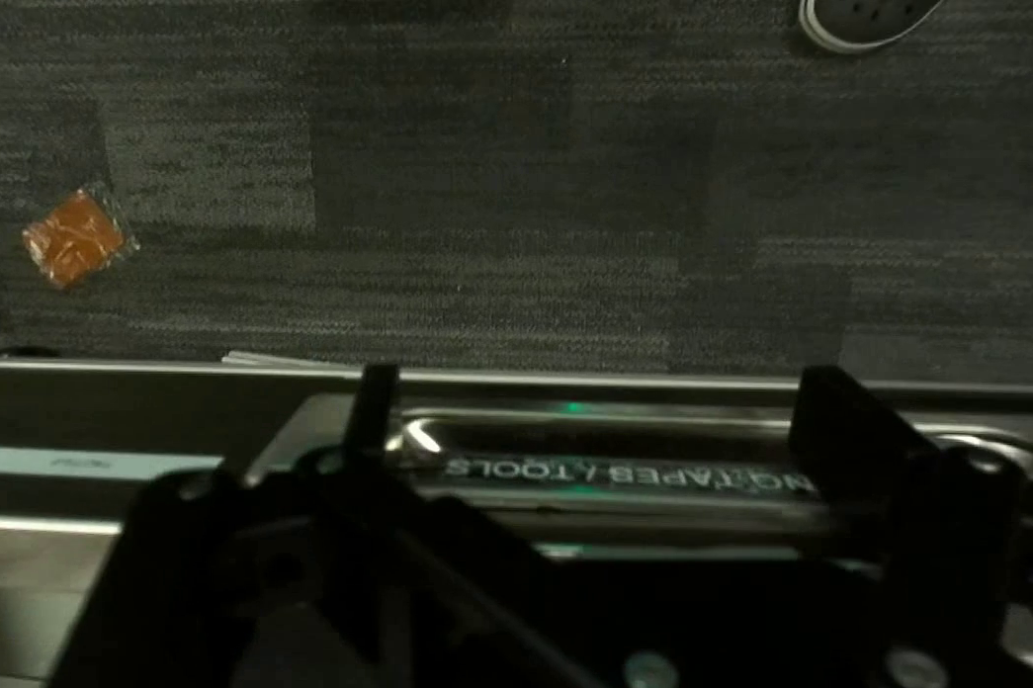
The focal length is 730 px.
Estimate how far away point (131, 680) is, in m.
0.074
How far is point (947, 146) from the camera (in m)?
1.017
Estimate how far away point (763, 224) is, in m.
1.076
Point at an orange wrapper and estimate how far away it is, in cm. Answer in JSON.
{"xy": [75, 239], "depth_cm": 120.9}
